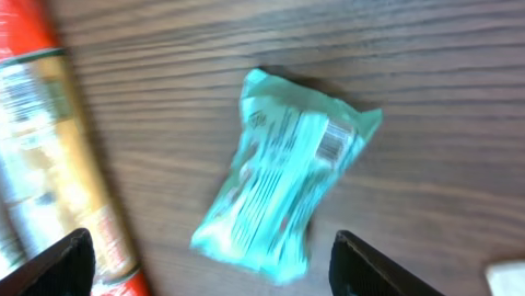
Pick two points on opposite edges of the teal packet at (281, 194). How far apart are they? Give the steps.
Physical span ≈ 12.1 cm
Endpoints: (255, 271), (316, 91)
Span in pixels = √((316 − 255)² + (271 − 91)²) = 190 px
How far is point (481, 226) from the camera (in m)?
0.214
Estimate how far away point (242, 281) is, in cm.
27.6
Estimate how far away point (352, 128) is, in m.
0.197
